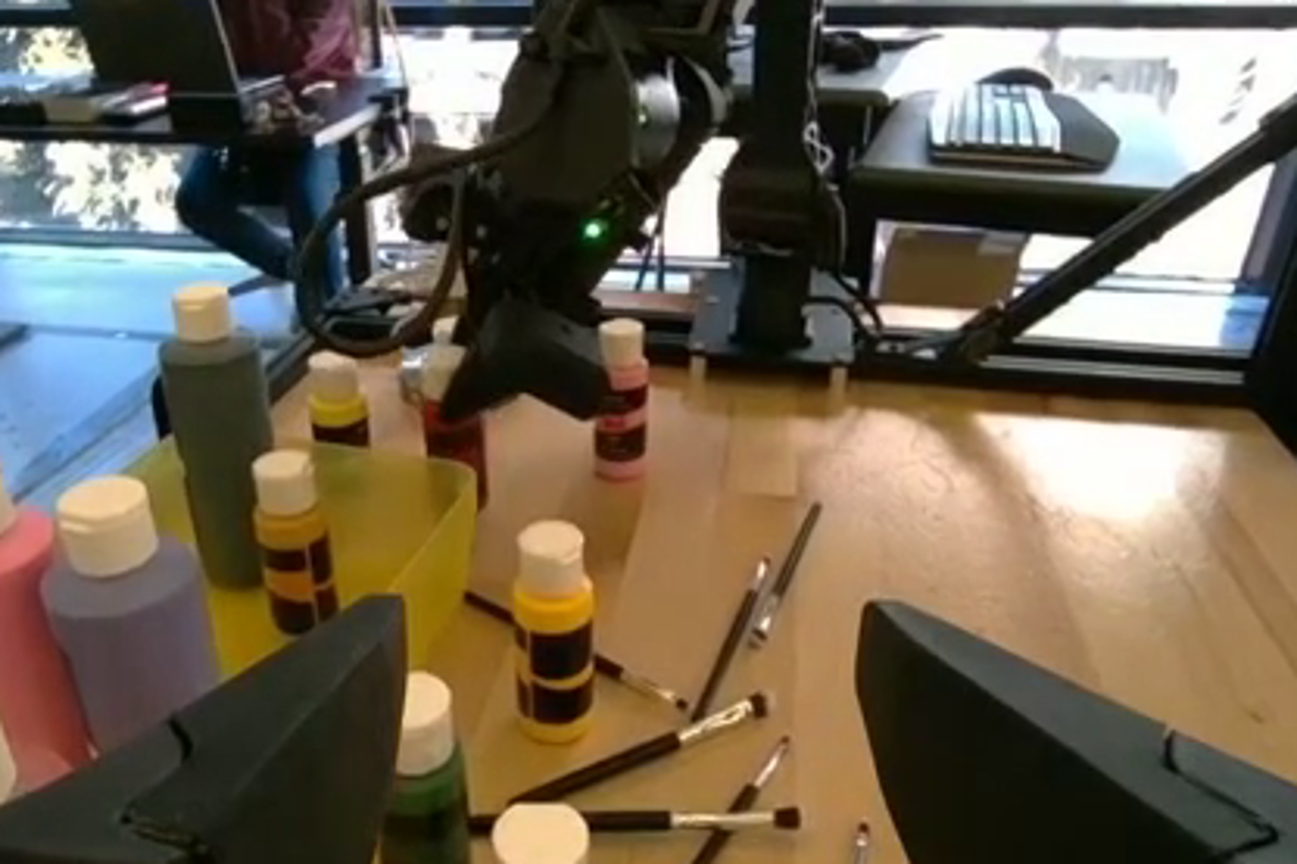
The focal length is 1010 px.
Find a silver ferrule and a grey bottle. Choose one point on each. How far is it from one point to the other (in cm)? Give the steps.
Silver ferrule: pixel (718, 722), depth ≈ 45.4 cm
Grey bottle: pixel (210, 360), depth ≈ 49.0 cm
Difference across the image ≈ 29.3 cm
Depth difference = 49.0 - 45.4 = 3.6 cm
Total distance = √(difference across the image² + depth difference²) = √(29.3² + 3.6²) = 29.5 cm
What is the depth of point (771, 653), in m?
0.503
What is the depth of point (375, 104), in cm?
226.9
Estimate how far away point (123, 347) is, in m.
3.029
